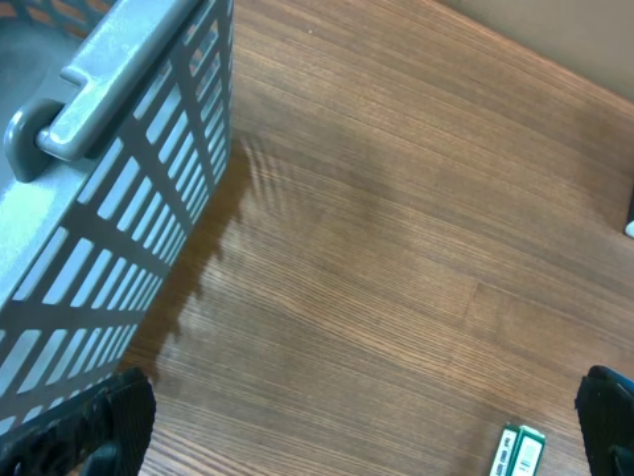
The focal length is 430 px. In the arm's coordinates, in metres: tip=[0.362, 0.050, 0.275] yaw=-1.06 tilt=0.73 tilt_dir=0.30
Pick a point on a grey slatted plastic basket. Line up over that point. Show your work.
Grey slatted plastic basket: pixel (90, 79)
Going straight down, the gripper lands at: (305, 359)
Error right in the image ≈ -0.070 m
Error up in the image ≈ 0.075 m
Image right, in the arm's axes = (cos(yaw), sin(yaw)) = (cos(-1.06), sin(-1.06)) = (0.489, -0.872)
Image up, in the arm's axes = (-sin(yaw), cos(yaw)) = (0.872, 0.489)
Move = error right * image right + error up * image up = -0.070 * (0.489, -0.872) + 0.075 * (0.872, 0.489) = (0.031, 0.098) m
New position = tip + move = (0.362, 0.050) + (0.031, 0.098) = (0.393, 0.148) m
Distance to move = sqrt(0.031^2 + 0.098^2) = 0.103 m
Lined up before the move (within 0.02 m)? 0.103 >= 0.02, so no
